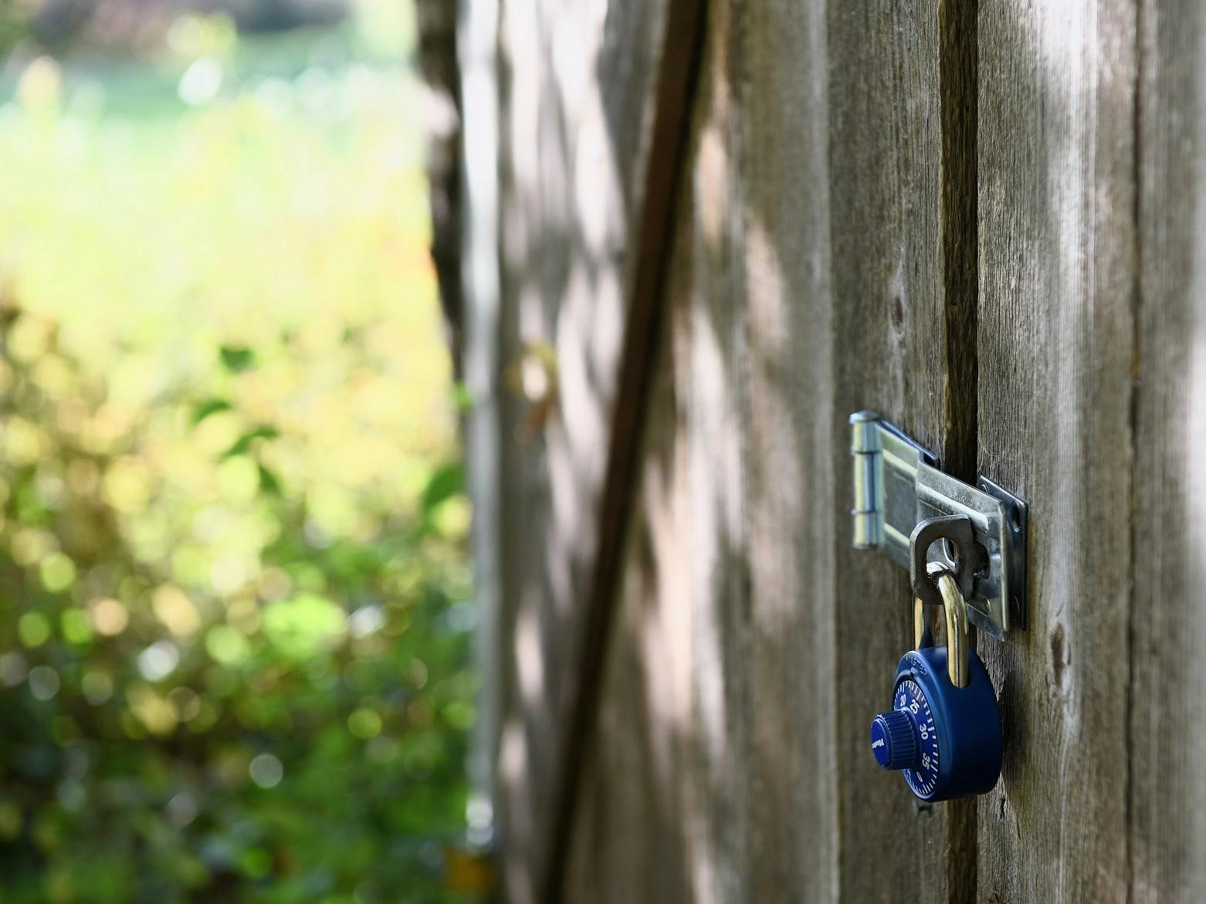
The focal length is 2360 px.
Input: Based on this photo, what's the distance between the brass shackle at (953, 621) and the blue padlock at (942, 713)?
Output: ~2.9 centimeters
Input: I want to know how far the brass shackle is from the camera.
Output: The depth is 74.3 centimeters.
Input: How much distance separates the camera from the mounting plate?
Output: Approximately 78.5 centimeters.
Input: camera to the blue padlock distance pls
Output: Roughly 74.3 centimeters.
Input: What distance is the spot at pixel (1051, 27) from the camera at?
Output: 69.6 centimeters or so.
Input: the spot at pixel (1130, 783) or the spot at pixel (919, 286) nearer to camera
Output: Pretty sure it's the spot at pixel (1130, 783).
